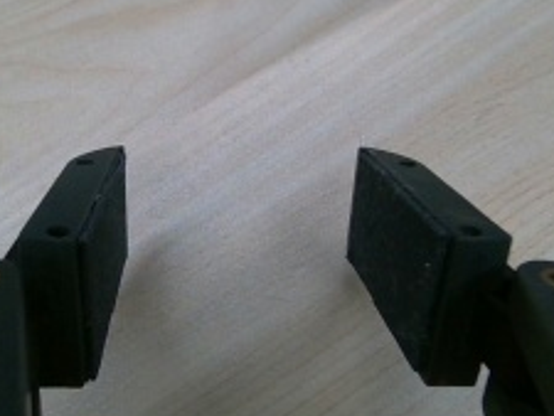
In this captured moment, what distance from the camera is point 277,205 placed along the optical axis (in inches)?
4.87

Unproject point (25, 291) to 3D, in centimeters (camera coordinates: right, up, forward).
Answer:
(-3.5, -1.2, 7.1)

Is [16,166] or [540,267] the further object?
[16,166]

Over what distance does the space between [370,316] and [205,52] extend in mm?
78

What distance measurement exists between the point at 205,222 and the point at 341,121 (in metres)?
0.042

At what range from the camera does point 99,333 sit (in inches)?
3.11

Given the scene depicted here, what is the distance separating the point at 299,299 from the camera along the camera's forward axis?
116 mm

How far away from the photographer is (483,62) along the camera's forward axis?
0.471ft

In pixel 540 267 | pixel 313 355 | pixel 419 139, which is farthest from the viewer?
pixel 419 139

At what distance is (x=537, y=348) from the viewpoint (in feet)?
0.221

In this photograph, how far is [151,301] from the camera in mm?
113

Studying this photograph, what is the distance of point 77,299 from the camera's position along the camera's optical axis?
72 mm

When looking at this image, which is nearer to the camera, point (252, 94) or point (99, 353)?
point (99, 353)

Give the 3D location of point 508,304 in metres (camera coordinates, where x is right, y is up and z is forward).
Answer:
(0.031, -0.013, 0.078)

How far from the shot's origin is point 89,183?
8.4 cm

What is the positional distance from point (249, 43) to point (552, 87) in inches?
3.02

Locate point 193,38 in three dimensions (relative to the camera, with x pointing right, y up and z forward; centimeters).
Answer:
(-2.3, 4.6, 14.0)

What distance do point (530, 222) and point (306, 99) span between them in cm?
5.8

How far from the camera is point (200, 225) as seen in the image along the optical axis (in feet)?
0.395

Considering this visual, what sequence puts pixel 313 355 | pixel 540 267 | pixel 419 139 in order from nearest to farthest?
pixel 540 267 < pixel 313 355 < pixel 419 139

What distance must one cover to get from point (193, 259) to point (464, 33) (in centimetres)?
9.4

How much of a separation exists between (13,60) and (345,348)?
0.110 metres

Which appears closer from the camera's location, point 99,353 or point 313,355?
point 99,353
